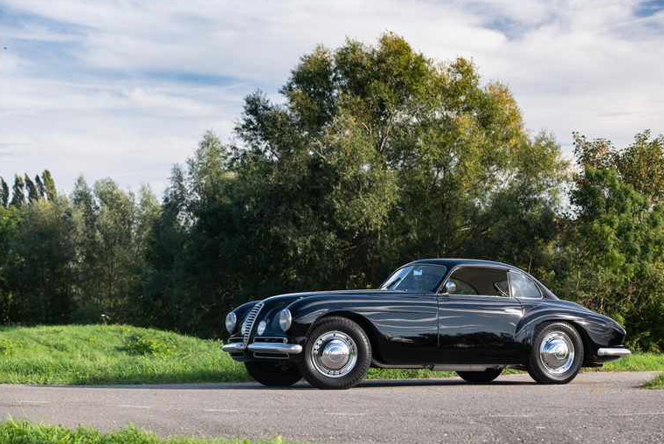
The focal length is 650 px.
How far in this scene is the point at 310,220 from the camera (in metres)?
30.9

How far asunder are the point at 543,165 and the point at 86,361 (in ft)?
85.9

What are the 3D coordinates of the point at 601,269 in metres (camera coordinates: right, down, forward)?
(10.35, 1.83, 25.01)

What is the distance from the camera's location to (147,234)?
53050 millimetres

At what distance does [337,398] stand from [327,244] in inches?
957

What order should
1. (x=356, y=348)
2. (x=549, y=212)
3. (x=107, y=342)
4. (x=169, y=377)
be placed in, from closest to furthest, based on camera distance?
(x=356, y=348), (x=169, y=377), (x=107, y=342), (x=549, y=212)

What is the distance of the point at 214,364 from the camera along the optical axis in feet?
35.5

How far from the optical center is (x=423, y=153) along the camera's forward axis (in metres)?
31.7

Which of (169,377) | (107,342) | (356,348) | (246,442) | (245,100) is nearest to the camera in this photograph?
(246,442)

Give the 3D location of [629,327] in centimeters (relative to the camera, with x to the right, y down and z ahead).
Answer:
(1202, 425, 2631)

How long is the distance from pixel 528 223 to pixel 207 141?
31.0 metres

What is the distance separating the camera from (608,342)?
9.02 meters

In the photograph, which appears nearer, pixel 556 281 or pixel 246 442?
pixel 246 442

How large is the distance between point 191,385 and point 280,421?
13.5 feet

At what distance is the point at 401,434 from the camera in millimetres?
4481

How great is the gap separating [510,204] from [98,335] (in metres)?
18.8

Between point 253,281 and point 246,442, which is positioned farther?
point 253,281

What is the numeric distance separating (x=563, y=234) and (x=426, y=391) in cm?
2376

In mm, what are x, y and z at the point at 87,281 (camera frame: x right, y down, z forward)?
(-23519, 5763, 63196)

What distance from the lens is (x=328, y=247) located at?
3064cm

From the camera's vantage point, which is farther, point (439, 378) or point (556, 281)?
point (556, 281)

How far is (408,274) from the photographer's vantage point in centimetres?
908

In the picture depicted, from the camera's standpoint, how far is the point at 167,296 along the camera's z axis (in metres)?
47.0
